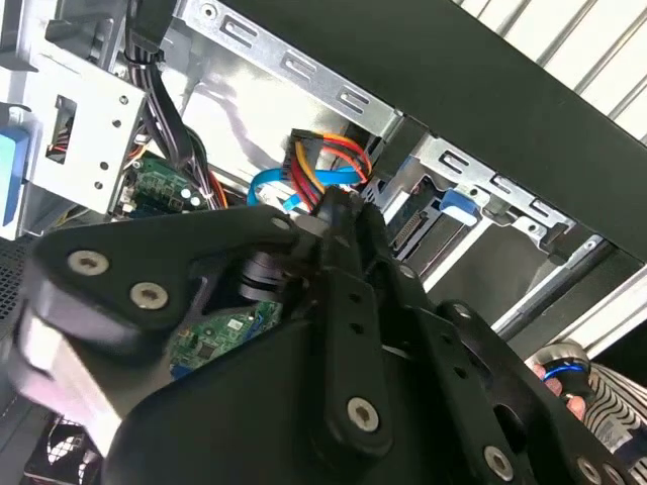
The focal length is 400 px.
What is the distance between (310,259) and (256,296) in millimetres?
20

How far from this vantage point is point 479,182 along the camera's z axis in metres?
0.162

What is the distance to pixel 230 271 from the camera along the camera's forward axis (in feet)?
0.342

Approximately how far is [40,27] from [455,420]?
0.174 m

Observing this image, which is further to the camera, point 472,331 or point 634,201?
point 634,201

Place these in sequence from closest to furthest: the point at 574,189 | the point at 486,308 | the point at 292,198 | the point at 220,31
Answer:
the point at 220,31, the point at 574,189, the point at 486,308, the point at 292,198

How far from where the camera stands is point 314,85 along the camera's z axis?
0.141m

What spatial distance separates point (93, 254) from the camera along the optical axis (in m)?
0.074

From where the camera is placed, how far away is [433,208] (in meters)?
0.185

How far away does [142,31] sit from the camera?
0.130 metres

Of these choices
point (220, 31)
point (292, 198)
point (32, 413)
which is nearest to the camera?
point (220, 31)

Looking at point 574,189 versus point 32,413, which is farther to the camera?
point 32,413

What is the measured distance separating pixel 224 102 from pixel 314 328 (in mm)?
264

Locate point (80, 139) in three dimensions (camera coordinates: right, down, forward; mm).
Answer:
(-96, -39, 157)

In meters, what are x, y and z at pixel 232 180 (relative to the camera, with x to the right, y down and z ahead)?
(-0.077, -0.050, 0.341)

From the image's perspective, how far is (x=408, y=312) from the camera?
0.347 ft

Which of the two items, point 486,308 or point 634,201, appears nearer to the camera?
point 634,201

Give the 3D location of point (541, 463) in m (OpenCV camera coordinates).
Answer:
(0.047, 0.048, 0.085)

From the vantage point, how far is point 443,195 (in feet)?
0.592

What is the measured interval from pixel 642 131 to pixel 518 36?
137 millimetres

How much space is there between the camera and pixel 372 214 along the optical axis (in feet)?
0.516

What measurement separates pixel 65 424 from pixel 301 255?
35.2 cm

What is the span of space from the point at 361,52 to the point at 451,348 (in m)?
0.096
